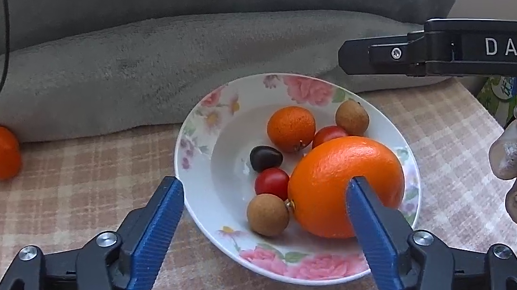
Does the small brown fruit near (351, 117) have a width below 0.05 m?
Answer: yes
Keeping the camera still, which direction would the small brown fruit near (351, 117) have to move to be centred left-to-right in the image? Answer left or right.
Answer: left
